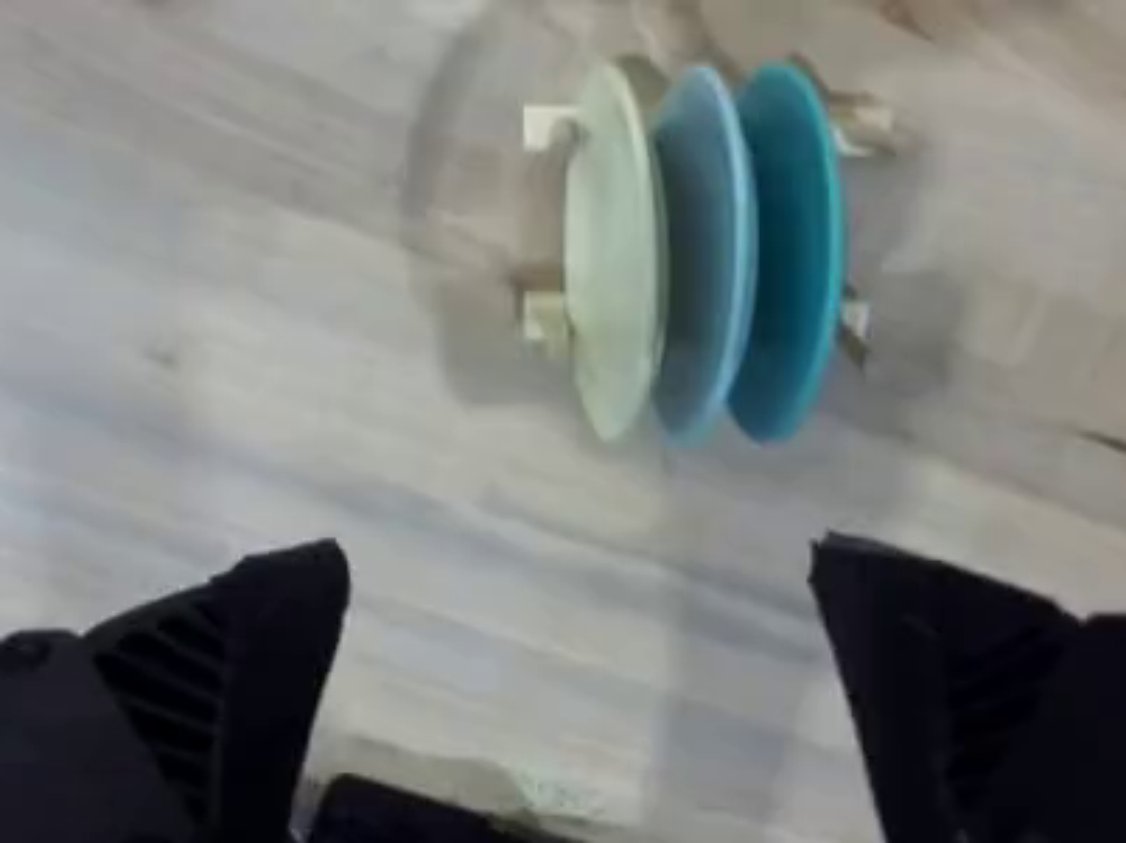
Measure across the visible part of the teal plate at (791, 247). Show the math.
Real span ≈ 9.8 cm
Edges: (785, 436), (795, 69)
Apparent span = √((795 - 785)² + (436 - 69)²) = 367 px
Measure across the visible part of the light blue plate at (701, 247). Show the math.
Real span ≈ 9.6 cm
Edges: (703, 430), (707, 68)
Apparent span = √((707 - 703)² + (430 - 68)²) = 362 px
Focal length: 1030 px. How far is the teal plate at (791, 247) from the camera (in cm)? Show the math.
Distance = focal length · real span / apparent span = 1030 · 9.8 / 367 = 27.5 cm
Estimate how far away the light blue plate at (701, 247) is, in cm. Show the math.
Distance = focal length · real span / apparent span = 1030 · 9.6 / 362 = 27.3 cm
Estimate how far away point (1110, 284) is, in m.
0.387
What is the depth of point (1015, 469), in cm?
41.9
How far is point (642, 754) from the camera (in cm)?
47.9
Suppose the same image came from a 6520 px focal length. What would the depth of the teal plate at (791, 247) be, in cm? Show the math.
Distance = focal length · real span / apparent span = 6520 · 9.8 / 367 = 174.1 cm
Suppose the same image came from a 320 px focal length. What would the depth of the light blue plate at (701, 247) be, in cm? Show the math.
Distance = focal length · real span / apparent span = 320 · 9.6 / 362 = 8.5 cm
